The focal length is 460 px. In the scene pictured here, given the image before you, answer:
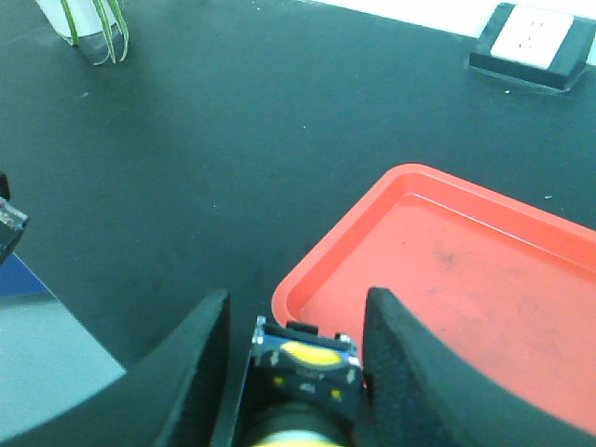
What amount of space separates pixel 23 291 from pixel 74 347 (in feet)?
0.791

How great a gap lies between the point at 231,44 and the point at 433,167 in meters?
0.507

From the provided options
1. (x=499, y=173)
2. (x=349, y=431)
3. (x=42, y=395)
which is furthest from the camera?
(x=42, y=395)

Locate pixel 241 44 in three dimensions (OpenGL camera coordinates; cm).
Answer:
(-11.1, 31.9, -89.6)

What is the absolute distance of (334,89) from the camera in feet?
2.456

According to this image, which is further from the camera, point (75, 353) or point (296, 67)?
point (75, 353)

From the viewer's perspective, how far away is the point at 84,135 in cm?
73.8

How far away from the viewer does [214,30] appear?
0.952 m

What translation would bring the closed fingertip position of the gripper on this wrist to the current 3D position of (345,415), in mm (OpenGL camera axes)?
(11, -20, 9)

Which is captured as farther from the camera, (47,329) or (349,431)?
(47,329)

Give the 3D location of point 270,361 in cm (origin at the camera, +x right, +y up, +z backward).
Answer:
(-0.7, -3.8, -11.5)

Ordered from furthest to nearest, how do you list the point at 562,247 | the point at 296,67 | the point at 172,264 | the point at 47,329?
the point at 47,329, the point at 296,67, the point at 172,264, the point at 562,247

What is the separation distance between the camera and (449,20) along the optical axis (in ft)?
2.708

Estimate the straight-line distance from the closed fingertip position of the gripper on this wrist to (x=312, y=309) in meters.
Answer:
0.352

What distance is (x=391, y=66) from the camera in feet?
2.553

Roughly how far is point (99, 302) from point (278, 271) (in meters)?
0.201

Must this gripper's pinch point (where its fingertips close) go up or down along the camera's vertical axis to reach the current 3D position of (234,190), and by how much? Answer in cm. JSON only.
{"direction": "up", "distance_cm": 5.4}

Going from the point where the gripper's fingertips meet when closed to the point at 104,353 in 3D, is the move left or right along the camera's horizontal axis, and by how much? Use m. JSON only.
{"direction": "left", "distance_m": 0.195}

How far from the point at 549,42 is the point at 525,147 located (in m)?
0.195

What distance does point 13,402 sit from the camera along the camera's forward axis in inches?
48.85

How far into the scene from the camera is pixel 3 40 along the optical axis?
1.032 meters

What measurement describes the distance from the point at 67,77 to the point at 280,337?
3.004 feet

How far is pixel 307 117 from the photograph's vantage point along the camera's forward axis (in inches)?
27.71

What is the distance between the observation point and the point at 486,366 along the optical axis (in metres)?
0.407

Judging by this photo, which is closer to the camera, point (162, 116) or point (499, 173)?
point (499, 173)

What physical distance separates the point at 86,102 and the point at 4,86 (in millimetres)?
214

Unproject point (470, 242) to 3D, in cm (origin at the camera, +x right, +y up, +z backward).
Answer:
(18.6, -3.7, -50.2)
